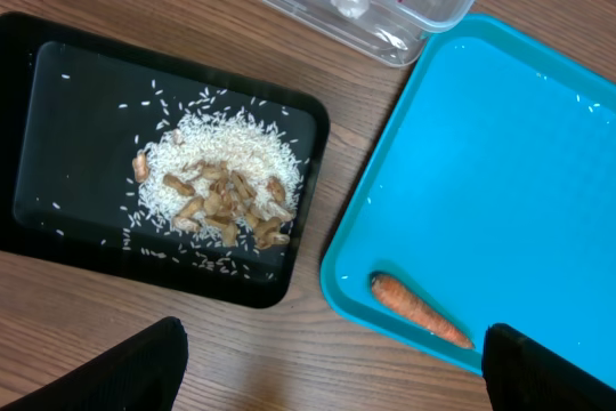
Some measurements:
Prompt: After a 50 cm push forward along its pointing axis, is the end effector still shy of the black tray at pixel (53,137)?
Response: no

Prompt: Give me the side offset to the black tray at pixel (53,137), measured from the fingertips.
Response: Best guess: 25.1 cm left.

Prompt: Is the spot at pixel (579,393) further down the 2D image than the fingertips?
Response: Yes.

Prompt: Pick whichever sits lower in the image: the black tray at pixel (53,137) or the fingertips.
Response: The fingertips are lower in the image.

